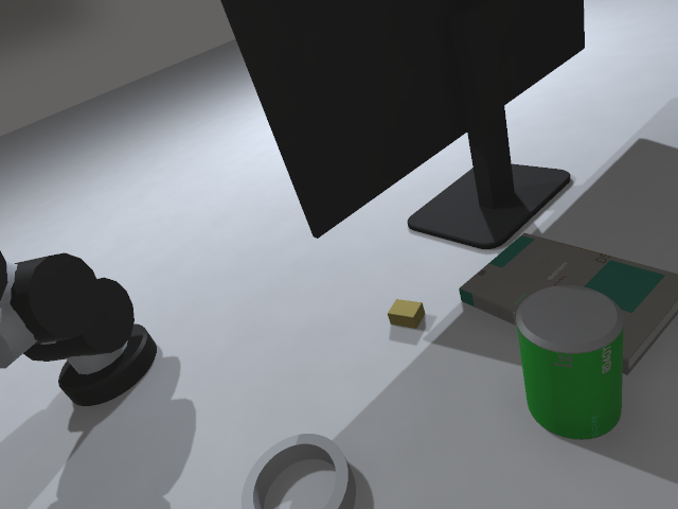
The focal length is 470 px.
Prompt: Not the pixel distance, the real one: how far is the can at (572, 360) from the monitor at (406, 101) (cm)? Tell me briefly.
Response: Best guess: 36 cm.

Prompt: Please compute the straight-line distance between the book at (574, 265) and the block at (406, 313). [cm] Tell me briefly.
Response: ~20 cm

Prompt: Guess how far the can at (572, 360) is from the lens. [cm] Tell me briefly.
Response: Somewhere near 33 cm.

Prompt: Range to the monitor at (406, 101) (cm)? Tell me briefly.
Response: About 56 cm from the camera.

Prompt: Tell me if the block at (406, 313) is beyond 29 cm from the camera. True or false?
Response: True.

